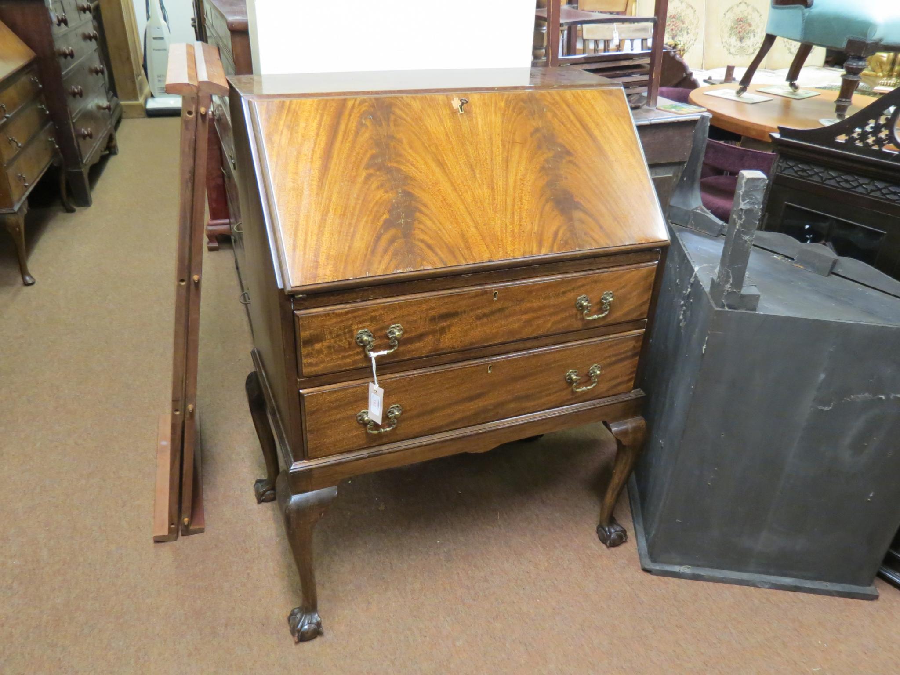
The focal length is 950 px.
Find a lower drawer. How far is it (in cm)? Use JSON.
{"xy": [470, 393], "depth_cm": 179.0}
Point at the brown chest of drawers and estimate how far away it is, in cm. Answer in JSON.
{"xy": [437, 271], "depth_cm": 162.7}
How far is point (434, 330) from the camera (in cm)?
168.2
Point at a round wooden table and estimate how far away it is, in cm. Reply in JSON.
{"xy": [771, 110], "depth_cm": 364.7}
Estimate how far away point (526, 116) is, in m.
1.765
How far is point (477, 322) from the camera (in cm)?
171.4
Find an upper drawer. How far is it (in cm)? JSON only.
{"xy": [471, 317], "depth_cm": 170.3}
